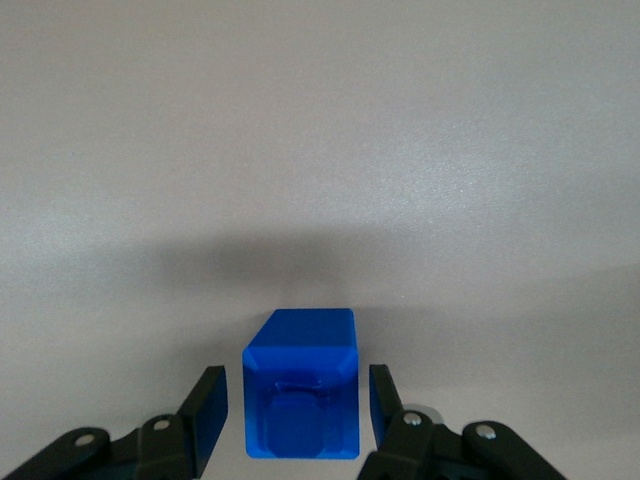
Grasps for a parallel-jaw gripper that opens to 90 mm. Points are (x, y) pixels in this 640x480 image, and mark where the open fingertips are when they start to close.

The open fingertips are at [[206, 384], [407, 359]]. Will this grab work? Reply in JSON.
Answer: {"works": true}

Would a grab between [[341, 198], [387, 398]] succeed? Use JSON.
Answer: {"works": false, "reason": "slips"}

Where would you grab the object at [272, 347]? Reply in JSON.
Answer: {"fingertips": [[229, 384], [381, 384]]}

